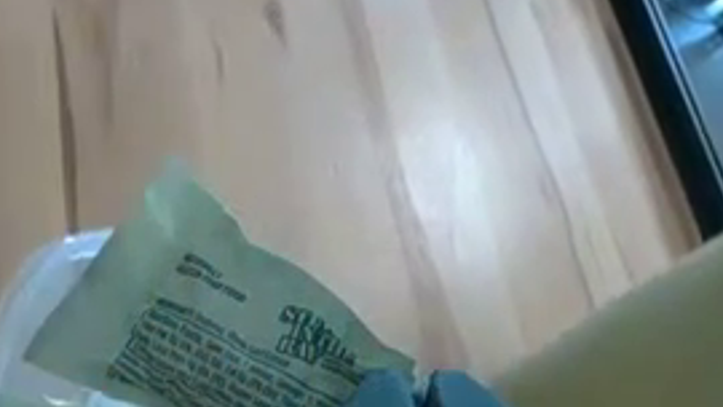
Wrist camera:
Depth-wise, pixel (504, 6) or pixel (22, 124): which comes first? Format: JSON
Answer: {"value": "pixel (22, 124)"}
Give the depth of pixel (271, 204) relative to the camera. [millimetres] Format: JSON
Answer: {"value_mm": 273}
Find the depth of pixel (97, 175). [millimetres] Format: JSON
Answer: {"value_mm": 235}
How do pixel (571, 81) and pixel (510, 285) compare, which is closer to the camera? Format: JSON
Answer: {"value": "pixel (510, 285)"}
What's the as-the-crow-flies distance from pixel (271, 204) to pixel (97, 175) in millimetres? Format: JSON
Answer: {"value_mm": 58}
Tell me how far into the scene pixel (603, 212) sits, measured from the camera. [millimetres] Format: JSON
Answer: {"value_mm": 413}
